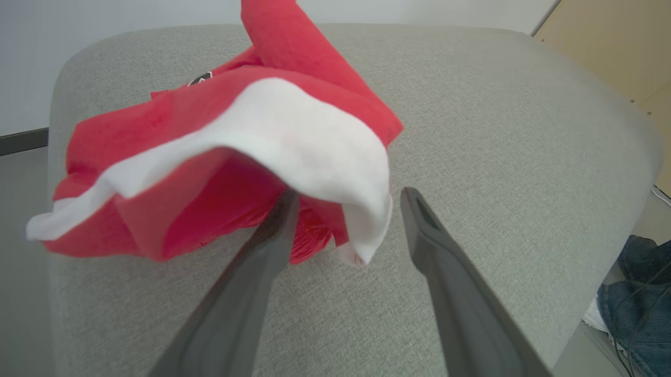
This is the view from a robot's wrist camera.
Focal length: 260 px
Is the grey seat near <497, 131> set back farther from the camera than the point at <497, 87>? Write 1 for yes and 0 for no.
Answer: 0
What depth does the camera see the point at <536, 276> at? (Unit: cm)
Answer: It's about 21.8 centimetres away.
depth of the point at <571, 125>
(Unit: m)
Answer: Somewhere near 0.388 metres.
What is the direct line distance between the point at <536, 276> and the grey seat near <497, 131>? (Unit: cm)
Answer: Somewhere around 18.0 centimetres.
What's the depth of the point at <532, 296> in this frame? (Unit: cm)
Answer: 20.6 centimetres, roughly.
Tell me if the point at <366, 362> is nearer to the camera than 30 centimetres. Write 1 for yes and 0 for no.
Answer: 1
